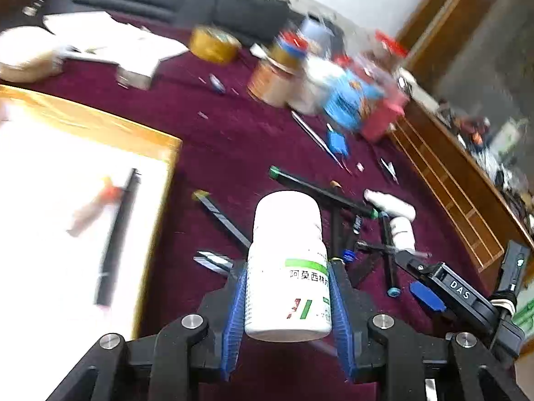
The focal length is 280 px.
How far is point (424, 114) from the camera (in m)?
1.229
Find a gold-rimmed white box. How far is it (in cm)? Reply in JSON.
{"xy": [49, 215], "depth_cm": 16.8}
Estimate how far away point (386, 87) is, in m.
0.521
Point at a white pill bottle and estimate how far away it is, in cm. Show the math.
Pixel: (285, 266)
Edges: (247, 266), (327, 266)
Size in pixels = 327 - 247 = 80 px
True size ~ 3.2 cm
Depth = focal length * true size / size in pixels = 280 * 3.2 / 80 = 11.2 cm
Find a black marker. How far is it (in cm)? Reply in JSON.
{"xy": [116, 234], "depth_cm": 18.6}
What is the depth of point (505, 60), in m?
1.020
